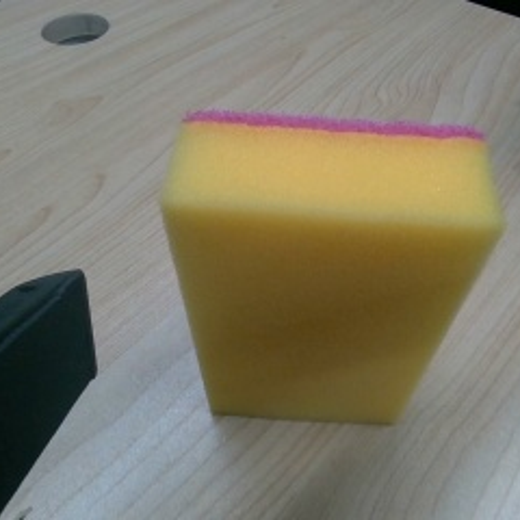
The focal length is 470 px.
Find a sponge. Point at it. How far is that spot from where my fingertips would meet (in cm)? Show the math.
Where the fingertips would meet: pixel (315, 291), depth ≈ 11.4 cm
Sponge: pixel (336, 271), depth ≈ 10.5 cm
Forward = object depth - fingertip depth = 10.5 - 11.4 = -0.9 cm
Right of the fingertips ≈ 0.4 cm
Down from the fingertips ≈ -0.5 cm
Total distance = sqrt(forward^2 + right^2 + down^2) = sqrt((-0.9)^2 + 0.4^2 + (-0.5)^2) = 1.1 cm
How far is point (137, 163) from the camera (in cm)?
26.2
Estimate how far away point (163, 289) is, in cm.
21.0
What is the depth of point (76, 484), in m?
0.160
